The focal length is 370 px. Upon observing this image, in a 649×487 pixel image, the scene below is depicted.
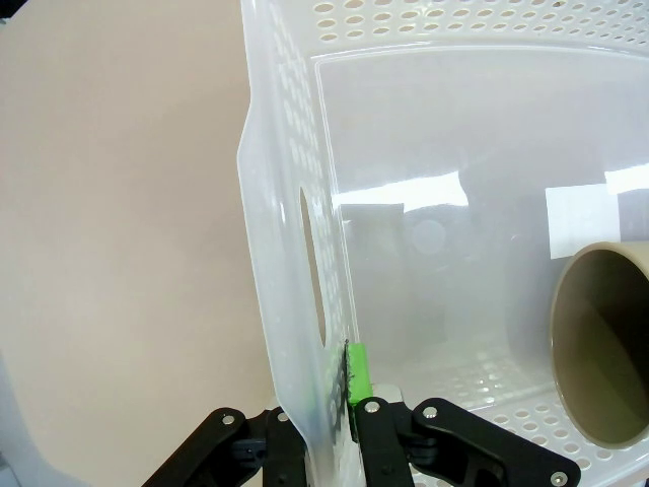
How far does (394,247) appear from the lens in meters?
0.19

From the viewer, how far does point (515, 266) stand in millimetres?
179

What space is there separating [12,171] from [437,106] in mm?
391

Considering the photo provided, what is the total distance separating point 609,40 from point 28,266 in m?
0.50

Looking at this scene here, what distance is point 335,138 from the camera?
0.615ft

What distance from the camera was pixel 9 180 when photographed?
0.904 feet

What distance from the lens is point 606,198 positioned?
0.539ft

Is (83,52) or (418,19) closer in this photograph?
(418,19)

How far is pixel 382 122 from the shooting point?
182 mm

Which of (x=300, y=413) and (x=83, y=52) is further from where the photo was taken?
(x=83, y=52)

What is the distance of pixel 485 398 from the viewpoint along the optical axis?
0.19 meters

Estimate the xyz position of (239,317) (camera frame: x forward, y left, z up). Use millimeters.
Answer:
(225, 53, -43)

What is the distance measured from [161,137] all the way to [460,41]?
0.650ft

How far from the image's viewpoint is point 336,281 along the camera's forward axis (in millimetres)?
181

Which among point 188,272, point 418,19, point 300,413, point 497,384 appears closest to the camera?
point 300,413

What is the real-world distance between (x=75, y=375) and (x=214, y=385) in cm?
16.2

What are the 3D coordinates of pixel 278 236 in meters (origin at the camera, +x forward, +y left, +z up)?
(0.095, 0.012, 0.003)

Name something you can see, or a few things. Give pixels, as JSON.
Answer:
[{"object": "basket", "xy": [289, 203]}]
